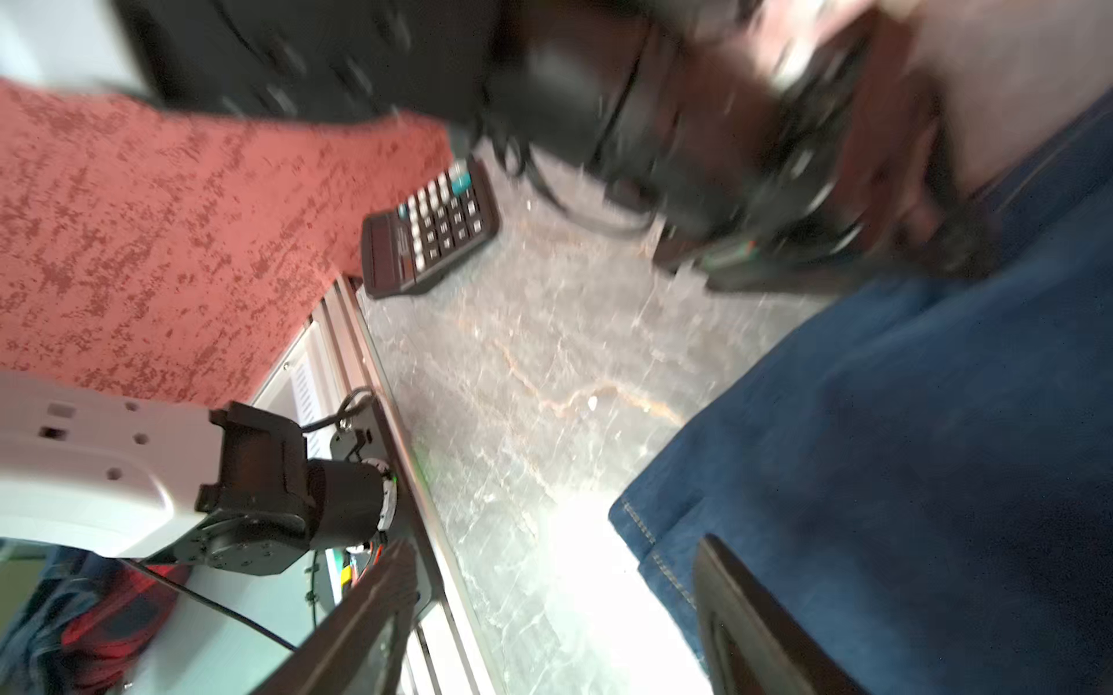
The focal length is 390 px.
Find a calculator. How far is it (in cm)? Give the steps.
Position in the image: (415, 242)
Edge pixels: (364, 275), (491, 194)
Size in pixels = √((491 − 364)² + (275 − 194)²) = 151 px
Physical size ≈ 15.2 cm
Depth = focal length × physical size / size in pixels = 390 × 15.2 / 151 = 39.3 cm
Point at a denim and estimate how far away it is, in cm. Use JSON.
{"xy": [933, 505], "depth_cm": 14.8}
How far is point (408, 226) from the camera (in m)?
0.42
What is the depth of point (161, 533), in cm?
19.5
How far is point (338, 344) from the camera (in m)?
0.48
